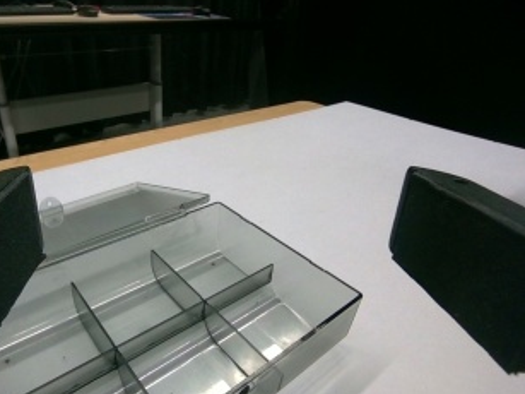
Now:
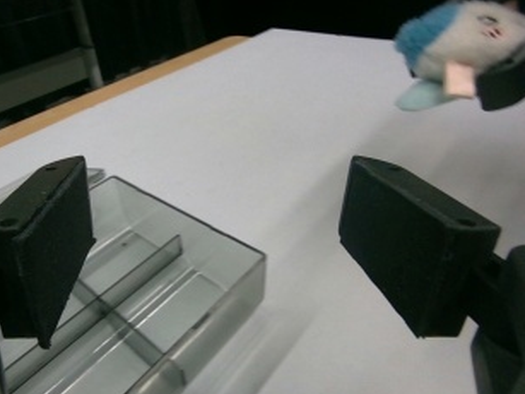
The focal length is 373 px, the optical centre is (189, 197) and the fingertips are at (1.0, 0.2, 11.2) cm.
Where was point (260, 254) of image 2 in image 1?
[357, 293]
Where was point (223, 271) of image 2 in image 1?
[310, 304]
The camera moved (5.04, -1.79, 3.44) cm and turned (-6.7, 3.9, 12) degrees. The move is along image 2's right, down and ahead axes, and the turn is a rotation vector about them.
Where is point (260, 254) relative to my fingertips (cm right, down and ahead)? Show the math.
Same point in image 1: (357, 293)
Lens distortion: small
Without the rotation = (357, 293) rotated by (6.7, -3.9, -12) degrees = (336, 213)
Parallax in x = 336 - 260 = 76 px
Pixels from centre = 336 - 189 = 147 px
Depth = (focal length · move right - pixels from centre · move ahead) / parallax = (373 · 5.04 - 147 · 3.44) / 76 = (1879.92 - 505.68) / 76 = 1374.24 / 76 = 18.1 cm
Right of the camera = (x - centre x) · depth / focal length = (260 - 189) · 18.1 / 373 = 3.4 cm
Down from the camera = (y - centre y) · depth / focal length = (254 - 197) · 18.1 / 373 = 2.8 cm
Offset = (right, down, depth) - fingertips = (3.4, 2.8, 18.1) - (1.0, 0.2, 11.2) = (2.4, 2.6, 6.9) cm
Is that point where the fingertips would close? no
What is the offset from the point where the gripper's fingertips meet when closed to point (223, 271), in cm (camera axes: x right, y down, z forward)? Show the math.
Same point in image 1: (310, 304)
Lens distortion: small
Without the rotation = (310, 304) rotated by (6.7, -3.9, -12) degrees = (295, 233)
Parallax in x = 295 - 223 = 72 px
Pixels from centre = 295 - 189 = 106 px
Depth = (focal length · move right - pixels from centre · move ahead) / parallax = (373 · 5.04 - 106 · 3.44) / 72 = (1879.92 - 364.64) / 72 = 1515.28 / 72 = 21.0 cm
Right of the camera = (x - centre x) · depth / focal length = (223 - 189) · 21.0 / 373 = 1.9 cm
Down from the camera = (y - centre y) · depth / focal length = (271 - 197) · 21.0 / 373 = 4.2 cm
Offset = (right, down, depth) - fingertips = (1.9, 4.2, 21.0) - (1.0, 0.2, 11.2) = (0.9, 4.0, 9.8) cm
Is that point where the fingertips would close? no
